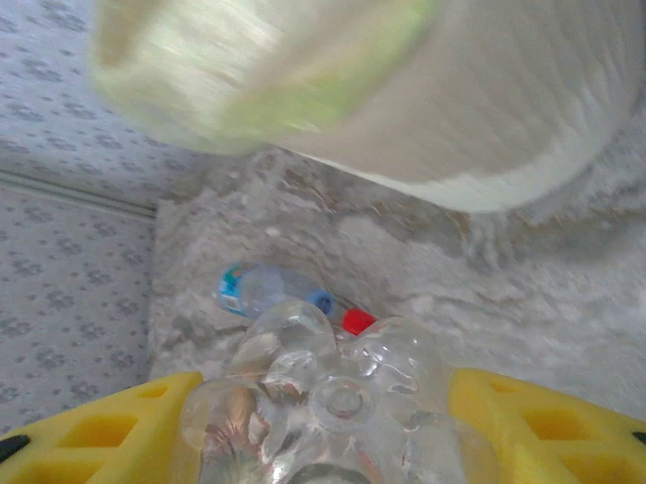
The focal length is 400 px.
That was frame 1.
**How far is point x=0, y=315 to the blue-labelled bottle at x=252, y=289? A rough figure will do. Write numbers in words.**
Five hundred sixty-three millimetres.

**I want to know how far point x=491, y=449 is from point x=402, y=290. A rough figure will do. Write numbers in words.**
Three hundred twenty-nine millimetres.

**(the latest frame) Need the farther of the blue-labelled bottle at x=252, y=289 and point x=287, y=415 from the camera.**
The blue-labelled bottle at x=252, y=289.

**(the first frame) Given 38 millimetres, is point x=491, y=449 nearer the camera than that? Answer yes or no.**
No.

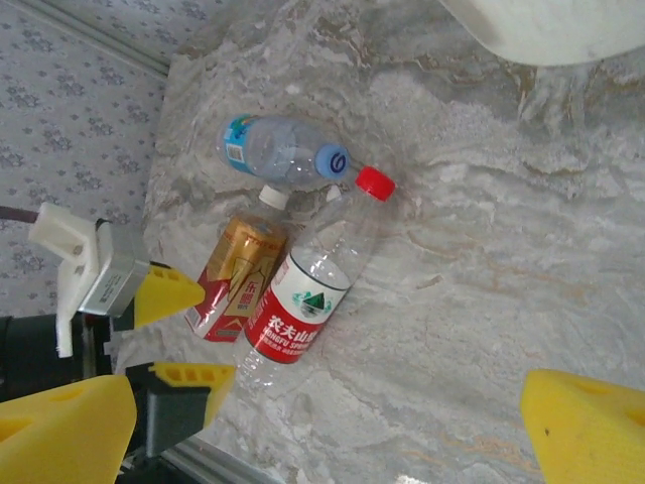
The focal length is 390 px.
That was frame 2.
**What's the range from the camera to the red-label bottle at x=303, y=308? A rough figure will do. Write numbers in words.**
Three hundred thirty-nine millimetres.

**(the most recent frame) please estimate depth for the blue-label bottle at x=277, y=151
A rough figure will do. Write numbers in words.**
Four hundred six millimetres.

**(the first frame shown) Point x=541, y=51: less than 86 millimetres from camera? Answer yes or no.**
No.

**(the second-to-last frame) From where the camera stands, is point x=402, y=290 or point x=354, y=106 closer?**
Point x=354, y=106.

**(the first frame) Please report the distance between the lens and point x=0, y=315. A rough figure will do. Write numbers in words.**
Seven hundred eleven millimetres.

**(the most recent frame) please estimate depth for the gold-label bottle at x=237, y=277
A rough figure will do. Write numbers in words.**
Four hundred sixteen millimetres.

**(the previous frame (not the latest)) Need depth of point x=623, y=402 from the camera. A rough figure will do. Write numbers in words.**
Two hundred fifty-five millimetres.

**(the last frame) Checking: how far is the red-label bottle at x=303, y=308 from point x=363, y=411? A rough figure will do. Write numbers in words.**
One hundred three millimetres.

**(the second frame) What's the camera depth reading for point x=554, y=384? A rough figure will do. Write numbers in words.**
Eighty-two millimetres.

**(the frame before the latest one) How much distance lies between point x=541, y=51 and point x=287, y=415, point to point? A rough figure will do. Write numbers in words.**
One hundred ninety-eight millimetres.

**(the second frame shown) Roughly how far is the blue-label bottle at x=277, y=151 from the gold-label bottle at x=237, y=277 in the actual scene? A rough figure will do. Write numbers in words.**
One hundred thirty-eight millimetres.

